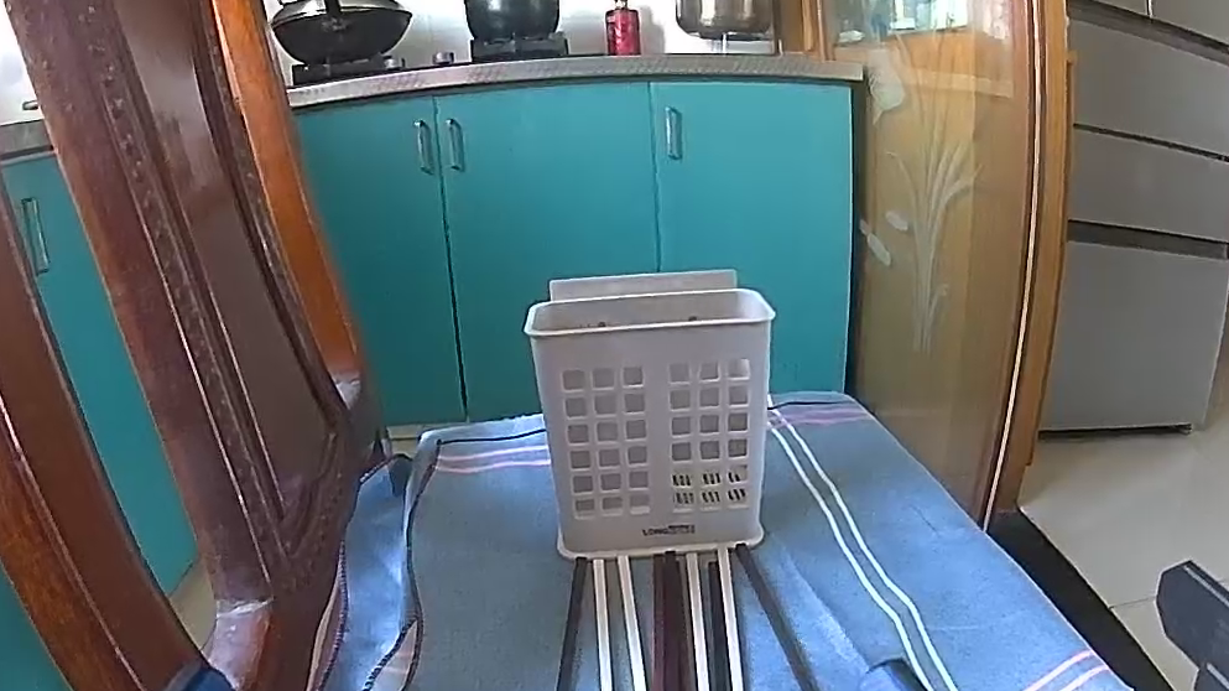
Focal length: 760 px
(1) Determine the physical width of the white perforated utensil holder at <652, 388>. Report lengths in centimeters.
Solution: 12.7 cm.
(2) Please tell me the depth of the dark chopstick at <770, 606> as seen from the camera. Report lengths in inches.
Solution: 15.9 in.
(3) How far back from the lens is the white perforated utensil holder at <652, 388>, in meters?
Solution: 0.421 m.
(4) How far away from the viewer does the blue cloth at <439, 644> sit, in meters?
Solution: 0.393 m.
